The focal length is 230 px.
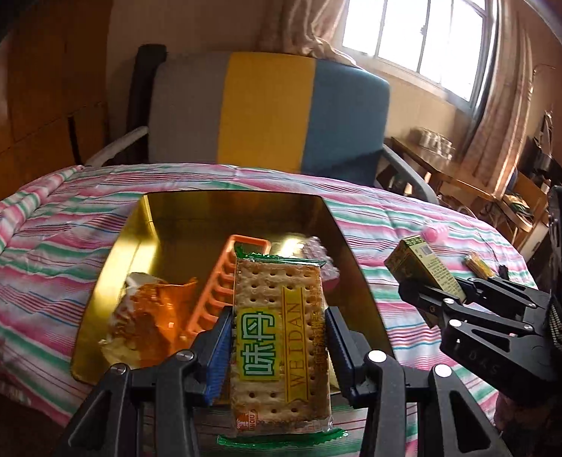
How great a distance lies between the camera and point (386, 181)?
4.309ft

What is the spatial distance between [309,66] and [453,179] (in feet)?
2.61

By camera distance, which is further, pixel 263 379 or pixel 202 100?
pixel 202 100

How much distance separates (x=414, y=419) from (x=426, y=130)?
1.53 m

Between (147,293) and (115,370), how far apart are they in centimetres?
11.5

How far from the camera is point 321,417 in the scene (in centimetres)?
7.5

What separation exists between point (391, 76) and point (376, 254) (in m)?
1.28

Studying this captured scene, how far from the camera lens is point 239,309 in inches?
4.19

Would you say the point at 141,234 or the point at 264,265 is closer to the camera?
the point at 264,265

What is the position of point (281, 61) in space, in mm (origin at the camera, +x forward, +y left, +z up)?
(818, -5, 728)

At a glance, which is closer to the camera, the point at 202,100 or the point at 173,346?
the point at 173,346

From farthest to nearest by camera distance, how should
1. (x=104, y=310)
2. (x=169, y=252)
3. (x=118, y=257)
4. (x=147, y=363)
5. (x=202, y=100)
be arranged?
(x=202, y=100), (x=169, y=252), (x=118, y=257), (x=104, y=310), (x=147, y=363)

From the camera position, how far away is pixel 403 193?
1262 mm

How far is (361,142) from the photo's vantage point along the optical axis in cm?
96.0

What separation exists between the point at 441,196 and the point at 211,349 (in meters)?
1.31

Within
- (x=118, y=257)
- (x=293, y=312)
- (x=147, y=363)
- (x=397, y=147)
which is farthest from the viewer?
(x=397, y=147)

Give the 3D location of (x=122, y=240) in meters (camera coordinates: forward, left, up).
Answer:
(0.232, 0.190, -0.010)

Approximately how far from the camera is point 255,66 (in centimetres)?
82.2

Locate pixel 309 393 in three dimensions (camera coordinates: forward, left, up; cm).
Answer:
(8.2, -1.3, -7.2)

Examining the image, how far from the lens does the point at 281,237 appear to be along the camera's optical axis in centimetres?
33.4

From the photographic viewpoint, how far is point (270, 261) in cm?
12.7

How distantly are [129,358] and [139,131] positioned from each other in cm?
105.0

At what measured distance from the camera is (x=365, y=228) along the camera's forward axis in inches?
15.70
